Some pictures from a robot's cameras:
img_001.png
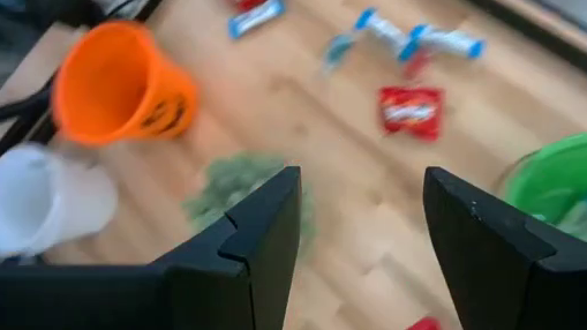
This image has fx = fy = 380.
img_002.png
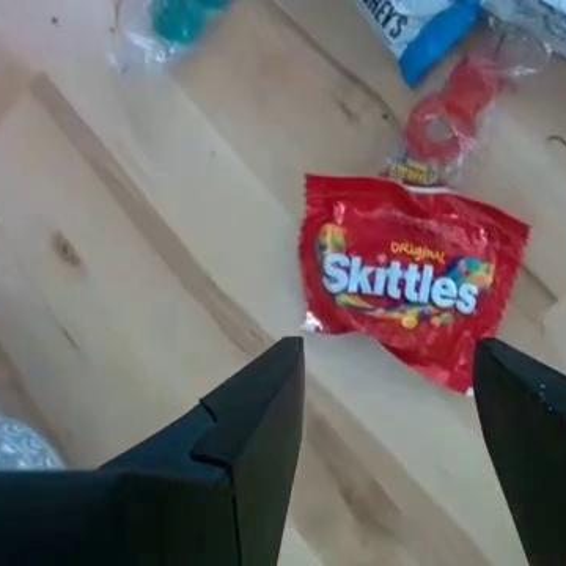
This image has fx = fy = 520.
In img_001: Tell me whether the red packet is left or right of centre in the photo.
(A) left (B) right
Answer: B
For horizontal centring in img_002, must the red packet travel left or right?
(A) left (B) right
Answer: A
